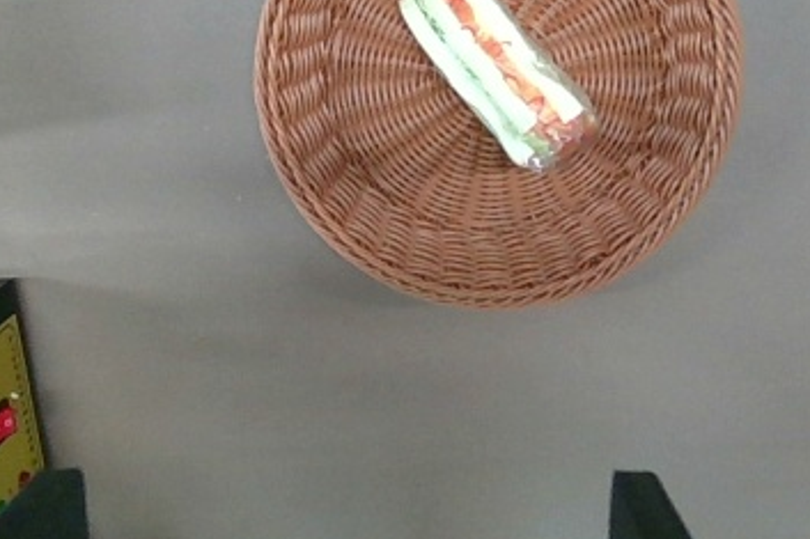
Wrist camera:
Cam-frame gripper up/down to face the sandwich - up
claw alignment to the basket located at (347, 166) - left: 1.4 inches, up: 0.1 inches
approach-axis distance from the jaw tips to the basket - 17.2 inches
the sandwich forward distance from tips along the approach axis - 13.5 inches
